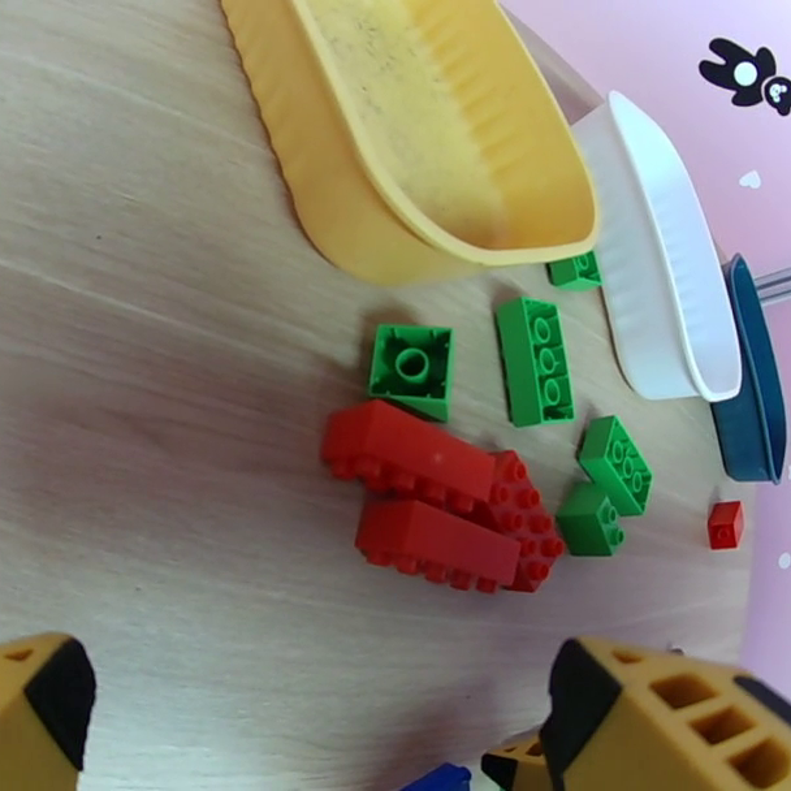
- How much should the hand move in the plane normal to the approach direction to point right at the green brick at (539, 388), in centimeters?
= right by 10.7 / down by 2.3
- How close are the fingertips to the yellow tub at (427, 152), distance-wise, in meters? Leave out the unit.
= 0.262
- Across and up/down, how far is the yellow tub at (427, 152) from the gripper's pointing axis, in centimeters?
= right by 5.8 / up by 8.3
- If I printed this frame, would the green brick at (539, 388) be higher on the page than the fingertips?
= yes
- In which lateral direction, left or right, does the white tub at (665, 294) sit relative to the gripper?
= right
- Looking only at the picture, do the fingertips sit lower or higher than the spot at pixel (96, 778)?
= higher
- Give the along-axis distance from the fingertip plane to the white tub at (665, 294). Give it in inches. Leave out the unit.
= 9.1
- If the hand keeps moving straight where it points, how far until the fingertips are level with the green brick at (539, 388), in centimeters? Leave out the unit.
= 16.9
